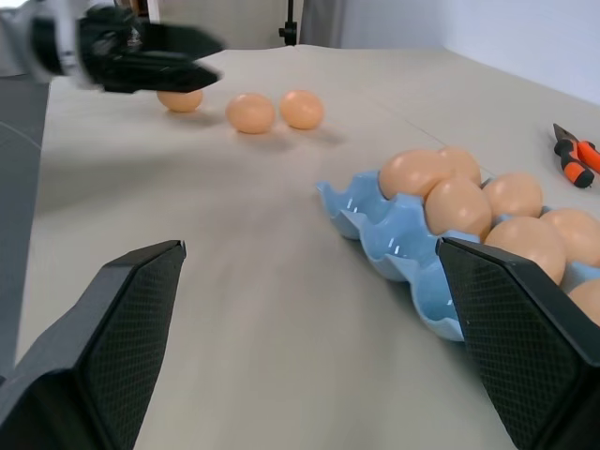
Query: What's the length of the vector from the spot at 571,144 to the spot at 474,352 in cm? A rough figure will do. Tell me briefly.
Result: 44 cm
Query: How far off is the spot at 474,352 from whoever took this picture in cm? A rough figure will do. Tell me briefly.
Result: Around 8 cm.
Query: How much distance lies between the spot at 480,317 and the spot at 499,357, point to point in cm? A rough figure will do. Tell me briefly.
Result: 1 cm
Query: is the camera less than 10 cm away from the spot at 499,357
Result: yes
